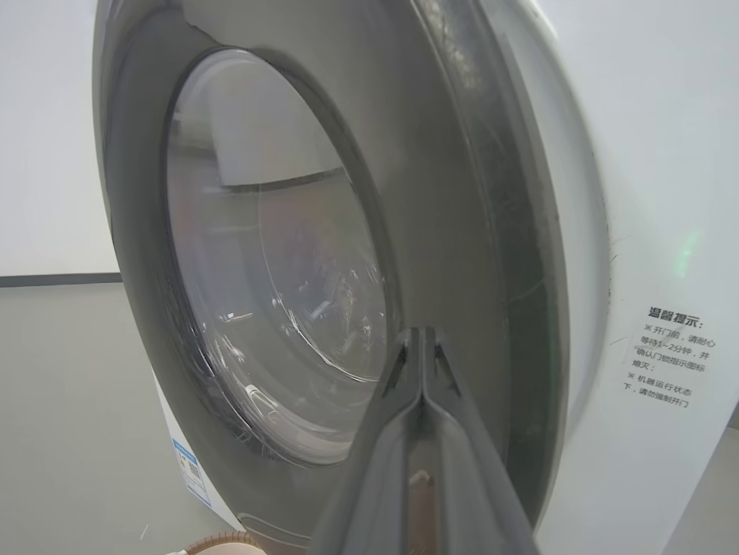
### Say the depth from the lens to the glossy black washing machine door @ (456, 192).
Approximately 12.7 centimeters.

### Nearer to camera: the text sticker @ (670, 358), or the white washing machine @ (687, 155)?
It's the white washing machine.

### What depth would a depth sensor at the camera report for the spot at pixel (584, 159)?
Looks like 16.5 centimeters.

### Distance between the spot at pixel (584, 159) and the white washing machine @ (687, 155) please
It's about 4.1 centimeters.

